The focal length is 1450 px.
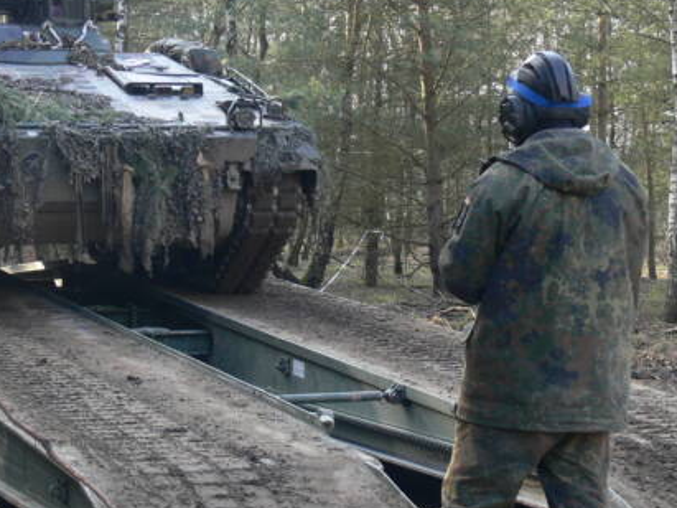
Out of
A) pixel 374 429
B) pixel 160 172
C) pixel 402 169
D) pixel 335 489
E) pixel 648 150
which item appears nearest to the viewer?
pixel 335 489

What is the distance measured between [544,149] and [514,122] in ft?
0.57

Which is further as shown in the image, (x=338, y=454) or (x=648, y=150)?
(x=648, y=150)

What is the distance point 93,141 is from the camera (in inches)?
363

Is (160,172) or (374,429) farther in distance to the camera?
(160,172)

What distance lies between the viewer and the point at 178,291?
1083 centimetres

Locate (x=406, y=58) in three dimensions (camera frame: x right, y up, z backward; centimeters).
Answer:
(80, 231, -1707)

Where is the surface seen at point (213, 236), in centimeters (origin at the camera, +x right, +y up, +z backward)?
(-84, 12, -975)

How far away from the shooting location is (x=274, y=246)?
10384 mm

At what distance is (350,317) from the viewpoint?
9933 mm

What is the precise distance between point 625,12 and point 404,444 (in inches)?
569

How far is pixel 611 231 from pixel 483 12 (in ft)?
43.4

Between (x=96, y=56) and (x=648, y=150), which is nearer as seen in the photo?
(x=96, y=56)

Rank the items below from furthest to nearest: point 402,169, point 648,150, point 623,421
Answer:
point 648,150 → point 402,169 → point 623,421

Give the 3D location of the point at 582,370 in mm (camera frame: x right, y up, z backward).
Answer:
(735, -349, -4413)

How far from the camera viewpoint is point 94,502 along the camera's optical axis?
5.59m

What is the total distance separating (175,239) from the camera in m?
9.60

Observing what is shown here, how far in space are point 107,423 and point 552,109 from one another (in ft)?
9.84

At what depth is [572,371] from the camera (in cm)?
440

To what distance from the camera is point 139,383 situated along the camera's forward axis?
754 centimetres

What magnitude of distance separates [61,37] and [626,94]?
1337 centimetres

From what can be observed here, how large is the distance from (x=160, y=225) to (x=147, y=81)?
1.36 m

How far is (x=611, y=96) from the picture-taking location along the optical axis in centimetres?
2344
